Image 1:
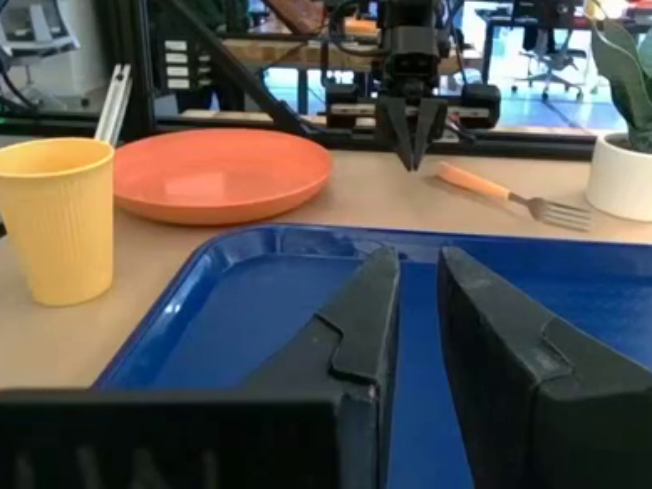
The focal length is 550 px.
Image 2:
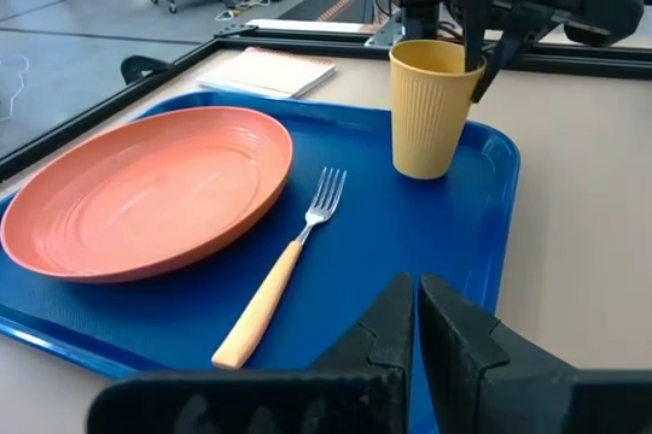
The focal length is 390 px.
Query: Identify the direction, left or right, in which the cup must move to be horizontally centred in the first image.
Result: right
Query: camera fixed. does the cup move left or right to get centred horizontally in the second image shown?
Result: left
